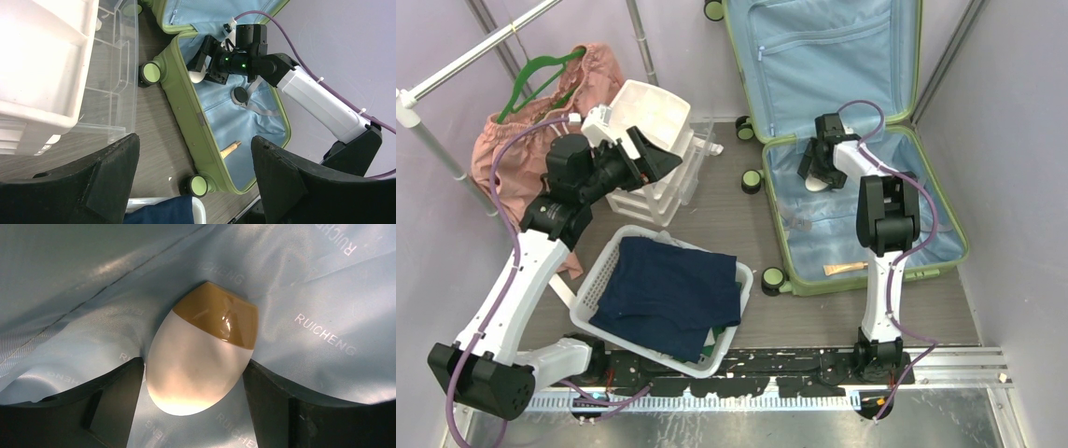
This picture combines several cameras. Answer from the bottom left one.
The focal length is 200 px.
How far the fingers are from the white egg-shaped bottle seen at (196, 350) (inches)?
I'd put it at 1.2 inches.

